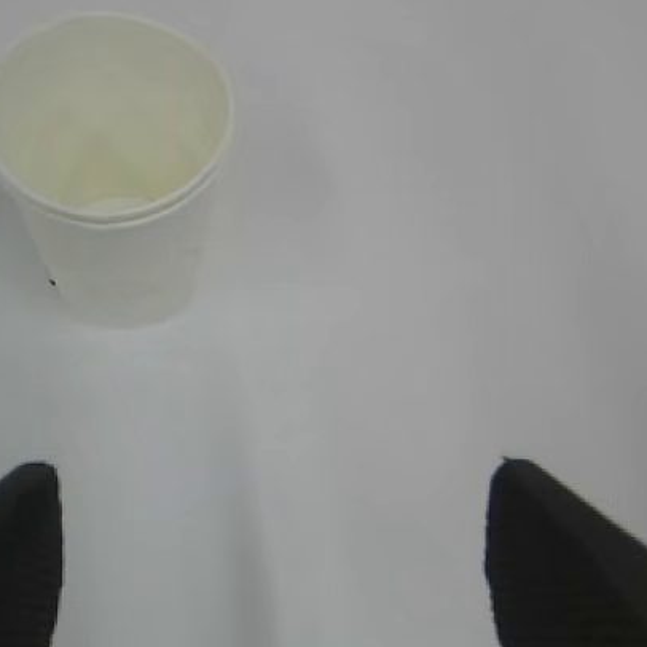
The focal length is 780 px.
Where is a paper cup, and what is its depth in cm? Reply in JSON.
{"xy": [107, 110], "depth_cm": 25.5}
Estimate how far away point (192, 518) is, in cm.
25.0
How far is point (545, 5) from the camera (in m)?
0.384
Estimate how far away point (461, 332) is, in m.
0.293
